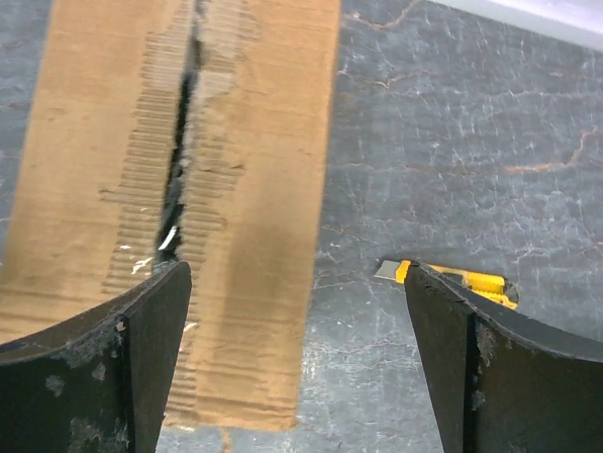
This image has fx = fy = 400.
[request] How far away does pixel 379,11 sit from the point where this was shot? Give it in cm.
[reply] Pixel 379,11 appears at a camera distance of 41.9 cm.
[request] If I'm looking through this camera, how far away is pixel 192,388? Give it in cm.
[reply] The camera sees pixel 192,388 at a depth of 18.8 cm.
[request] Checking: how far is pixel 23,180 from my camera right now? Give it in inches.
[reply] The depth of pixel 23,180 is 7.6 in.
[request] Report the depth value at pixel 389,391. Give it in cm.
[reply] Pixel 389,391 lies at roughly 37.4 cm from the camera.
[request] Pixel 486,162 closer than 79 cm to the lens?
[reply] Yes.
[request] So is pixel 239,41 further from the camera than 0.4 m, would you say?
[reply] No.
